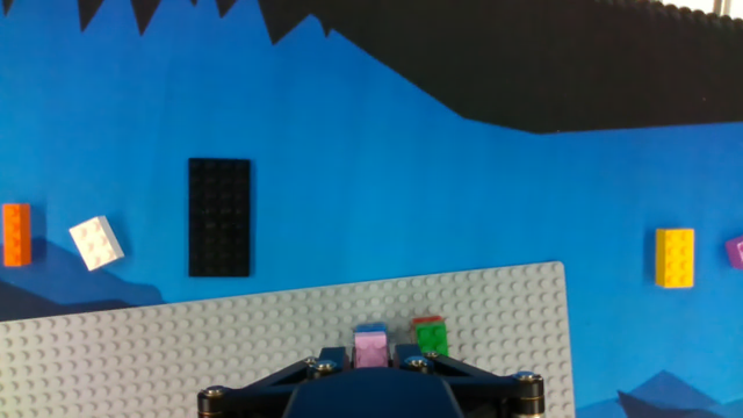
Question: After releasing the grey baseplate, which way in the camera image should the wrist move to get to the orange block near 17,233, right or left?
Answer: left

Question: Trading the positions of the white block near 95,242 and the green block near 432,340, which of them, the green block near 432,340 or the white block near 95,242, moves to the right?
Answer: the white block

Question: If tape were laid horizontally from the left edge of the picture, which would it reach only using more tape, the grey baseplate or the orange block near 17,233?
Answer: the grey baseplate

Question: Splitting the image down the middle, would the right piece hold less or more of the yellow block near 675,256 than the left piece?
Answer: more

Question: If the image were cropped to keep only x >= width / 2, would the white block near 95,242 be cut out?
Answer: yes

